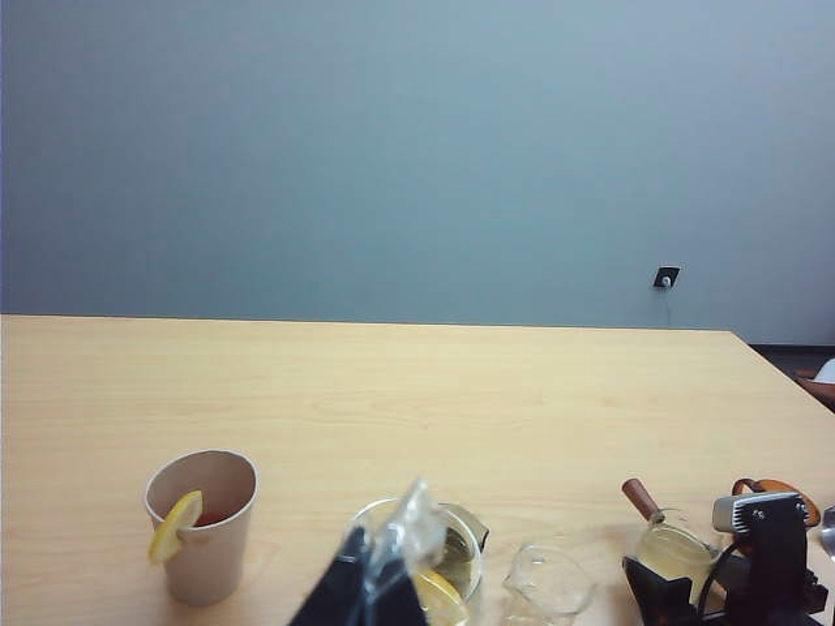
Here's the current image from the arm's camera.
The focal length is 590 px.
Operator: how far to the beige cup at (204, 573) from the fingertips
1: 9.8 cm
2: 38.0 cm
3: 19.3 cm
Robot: 2
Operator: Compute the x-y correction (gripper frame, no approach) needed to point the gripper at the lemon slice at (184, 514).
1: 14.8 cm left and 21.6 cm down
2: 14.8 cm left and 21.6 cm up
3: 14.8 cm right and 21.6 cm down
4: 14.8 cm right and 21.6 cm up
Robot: 1
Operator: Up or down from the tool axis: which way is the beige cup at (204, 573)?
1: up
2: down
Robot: 2
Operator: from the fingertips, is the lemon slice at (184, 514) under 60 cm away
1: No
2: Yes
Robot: 2
